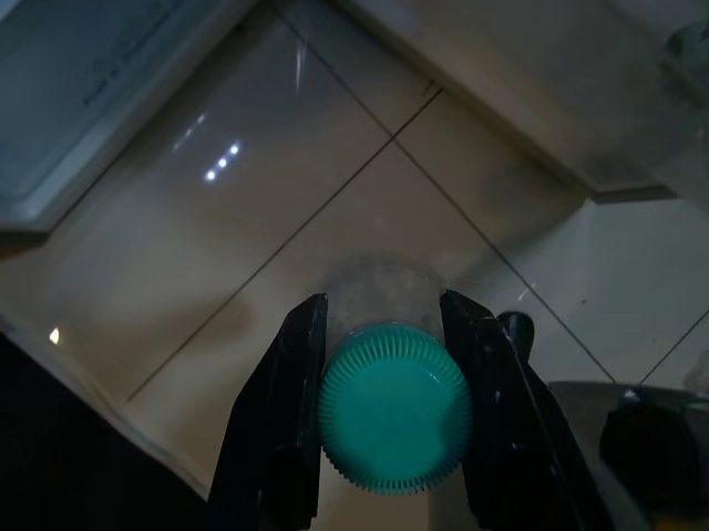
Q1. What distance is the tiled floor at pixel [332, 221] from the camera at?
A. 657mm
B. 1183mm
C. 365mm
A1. A

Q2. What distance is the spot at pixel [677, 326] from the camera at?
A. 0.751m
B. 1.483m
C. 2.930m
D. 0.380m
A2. A

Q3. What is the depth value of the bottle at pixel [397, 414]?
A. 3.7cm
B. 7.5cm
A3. B

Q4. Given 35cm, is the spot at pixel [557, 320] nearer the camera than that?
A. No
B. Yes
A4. A

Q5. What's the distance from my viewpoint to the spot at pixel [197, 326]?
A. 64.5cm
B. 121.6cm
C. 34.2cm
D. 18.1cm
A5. A

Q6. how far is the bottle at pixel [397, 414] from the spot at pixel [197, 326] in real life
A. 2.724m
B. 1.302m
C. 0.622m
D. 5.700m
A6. C

